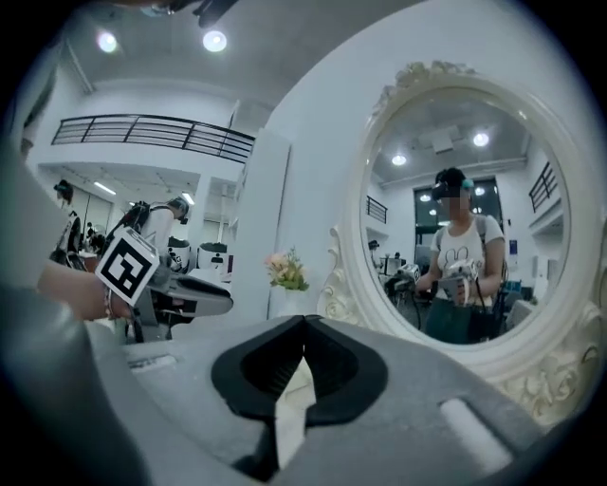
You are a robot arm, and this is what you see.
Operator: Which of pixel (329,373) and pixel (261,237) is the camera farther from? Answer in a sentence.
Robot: Pixel (261,237) sits farther back.
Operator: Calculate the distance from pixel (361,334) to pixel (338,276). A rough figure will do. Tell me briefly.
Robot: About 12 in.
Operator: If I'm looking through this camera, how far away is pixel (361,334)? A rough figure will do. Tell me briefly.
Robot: Roughly 3 in from the viewpoint.
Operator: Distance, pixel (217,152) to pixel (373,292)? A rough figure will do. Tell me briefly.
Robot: Around 147 in.
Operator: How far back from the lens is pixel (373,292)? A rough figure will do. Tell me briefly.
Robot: Maybe 11 in.
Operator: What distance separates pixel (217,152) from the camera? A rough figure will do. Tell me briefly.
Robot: 101 in, roughly.
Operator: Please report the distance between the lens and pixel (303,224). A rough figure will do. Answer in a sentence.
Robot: I'd estimate 25 in.
